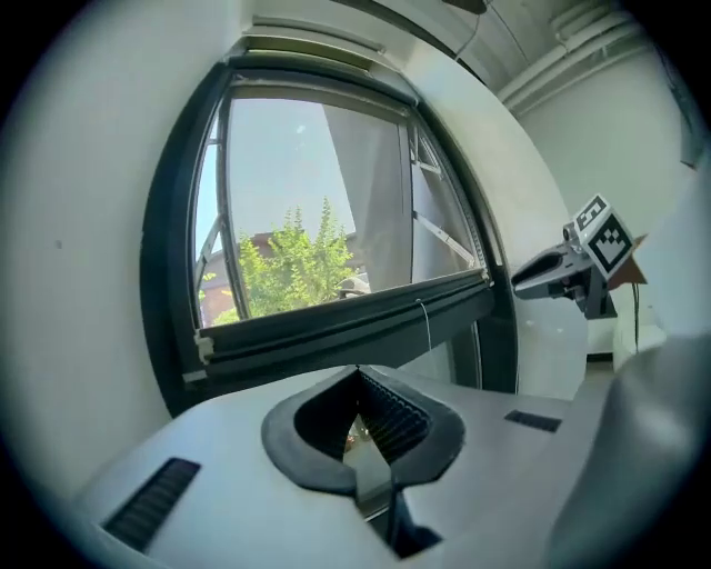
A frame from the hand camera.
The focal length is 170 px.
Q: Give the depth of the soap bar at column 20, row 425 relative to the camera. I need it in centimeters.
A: I can't spot any soap bar.
